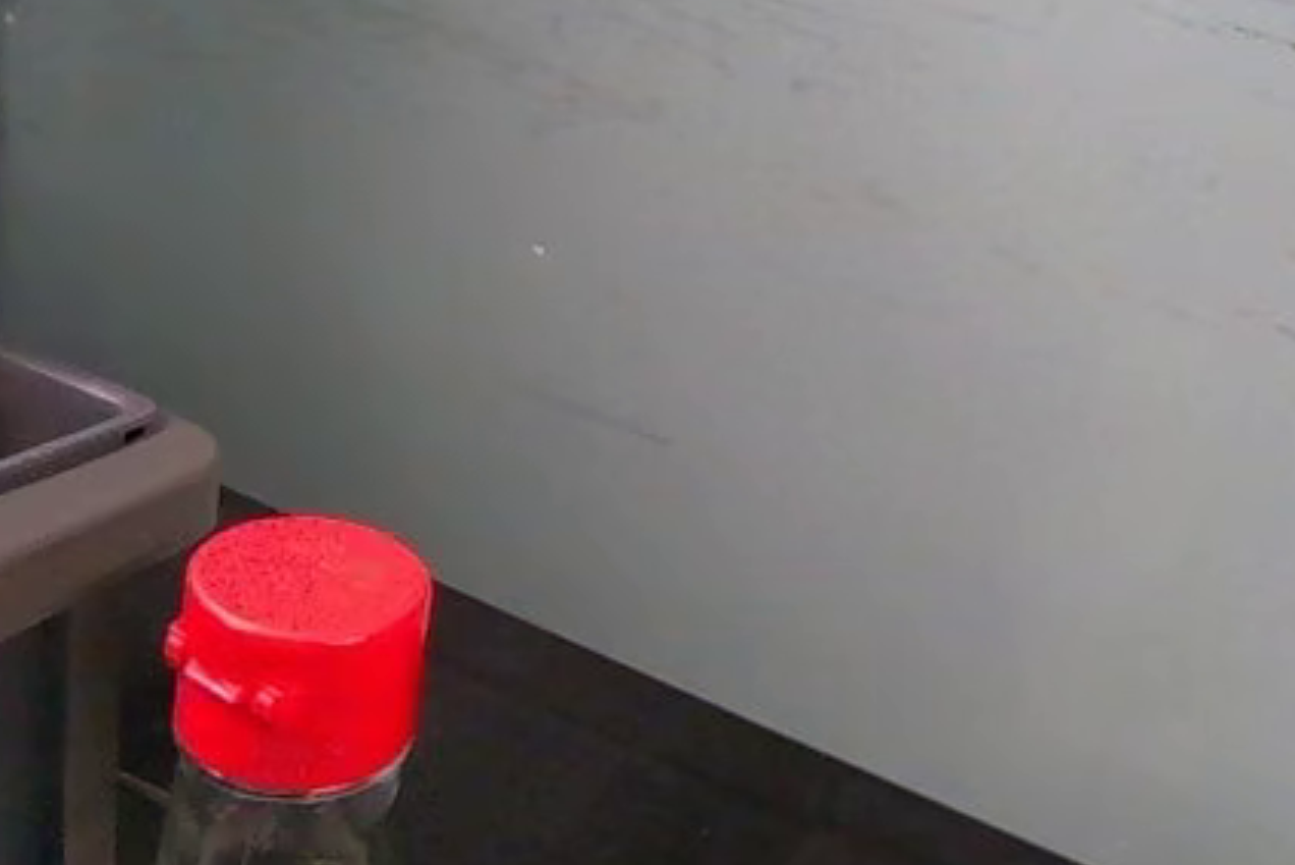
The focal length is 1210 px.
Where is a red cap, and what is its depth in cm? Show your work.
Pixel: (303, 612)
Edges: (297, 518), (297, 793)
Apparent size = 793 − 518 = 275 px
Real size ≈ 3.4 cm
Distance = focal length × real size / apparent size = 1210 × 3.4 / 275 = 15.0 cm
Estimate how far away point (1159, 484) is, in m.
0.651
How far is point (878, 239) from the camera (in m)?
0.657
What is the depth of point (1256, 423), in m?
0.623
